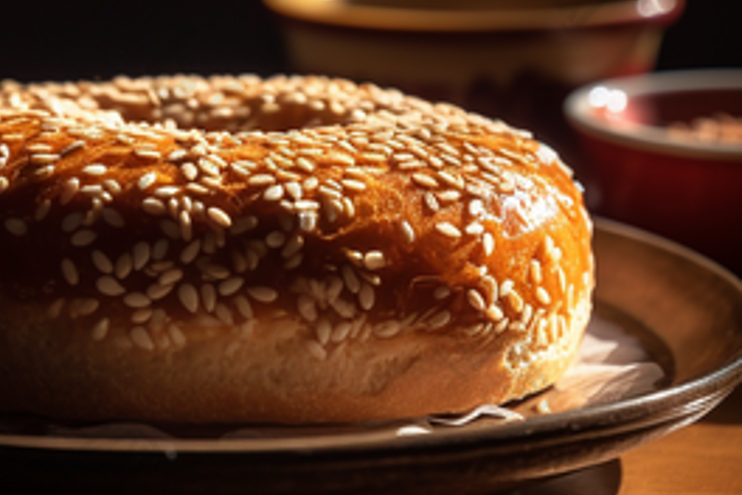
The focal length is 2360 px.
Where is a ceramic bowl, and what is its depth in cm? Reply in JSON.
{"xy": [476, 29], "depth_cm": 58.1}
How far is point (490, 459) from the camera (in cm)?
40.6
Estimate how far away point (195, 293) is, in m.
0.437
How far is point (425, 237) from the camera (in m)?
0.447
